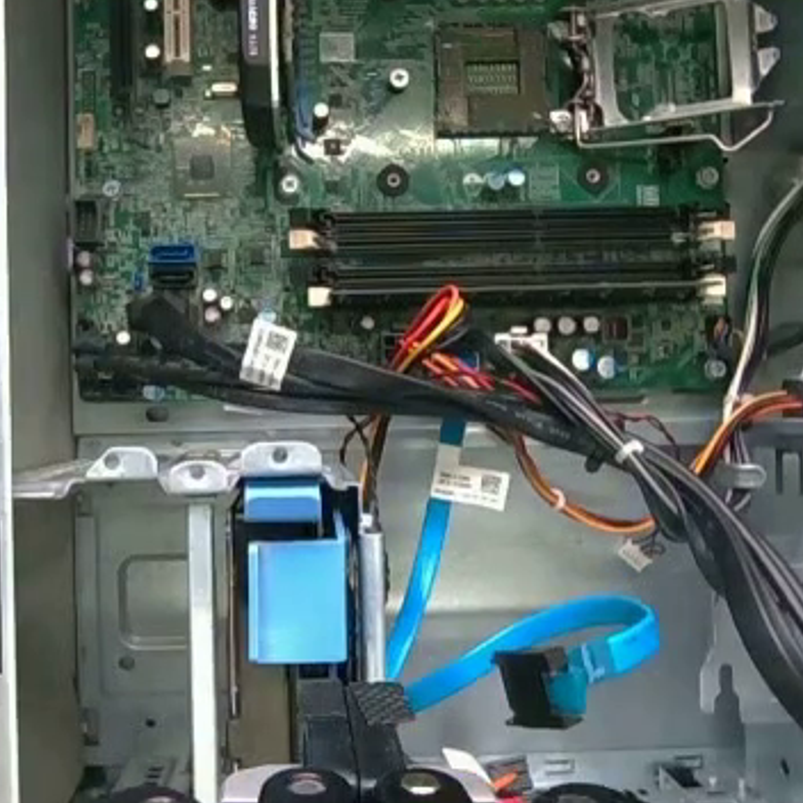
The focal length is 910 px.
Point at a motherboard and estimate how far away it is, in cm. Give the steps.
Pixel: (372, 80)
Edges: (76, 106), (726, 106)
Apparent span = 726 − 76 = 650 px
Physical span ≈ 23.6 cm
Depth = focal length × physical span / apparent span = 910 × 23.6 / 650 = 33.0 cm
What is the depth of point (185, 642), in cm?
34.8
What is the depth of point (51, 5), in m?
0.322
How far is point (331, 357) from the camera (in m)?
0.262
